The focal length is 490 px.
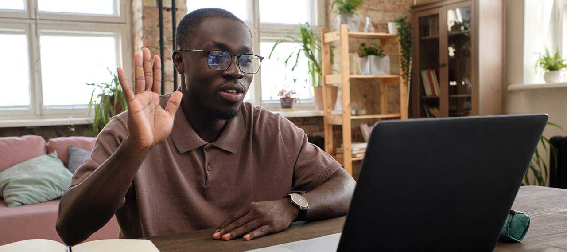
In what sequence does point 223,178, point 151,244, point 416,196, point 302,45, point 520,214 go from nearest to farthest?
point 416,196
point 151,244
point 520,214
point 223,178
point 302,45

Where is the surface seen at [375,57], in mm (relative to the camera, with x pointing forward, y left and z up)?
(4719, -884, 651)

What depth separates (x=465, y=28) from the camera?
180 inches

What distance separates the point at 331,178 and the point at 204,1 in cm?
360

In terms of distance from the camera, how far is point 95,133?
3.73 m

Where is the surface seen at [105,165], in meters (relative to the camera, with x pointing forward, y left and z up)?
(1.00, 0.36, -0.08)

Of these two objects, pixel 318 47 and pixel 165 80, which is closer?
pixel 165 80

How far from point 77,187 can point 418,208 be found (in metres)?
0.73

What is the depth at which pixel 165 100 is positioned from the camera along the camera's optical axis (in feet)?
4.47

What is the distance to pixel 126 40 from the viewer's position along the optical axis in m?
4.25

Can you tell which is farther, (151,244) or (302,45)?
(302,45)

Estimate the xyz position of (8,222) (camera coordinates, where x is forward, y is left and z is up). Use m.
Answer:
(2.75, 1.54, -0.54)

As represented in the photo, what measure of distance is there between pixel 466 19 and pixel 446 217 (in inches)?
168

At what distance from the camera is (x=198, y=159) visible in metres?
1.28

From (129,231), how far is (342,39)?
3.43 metres

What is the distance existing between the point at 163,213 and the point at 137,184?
10cm

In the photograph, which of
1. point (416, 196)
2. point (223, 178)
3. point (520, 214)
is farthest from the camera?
point (223, 178)

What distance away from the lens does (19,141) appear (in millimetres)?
3404

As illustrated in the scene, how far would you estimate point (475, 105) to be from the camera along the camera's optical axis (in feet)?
14.8

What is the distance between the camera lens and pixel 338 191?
50.1 inches

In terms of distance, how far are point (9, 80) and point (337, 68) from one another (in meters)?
2.87

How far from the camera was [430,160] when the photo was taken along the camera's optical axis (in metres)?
0.64
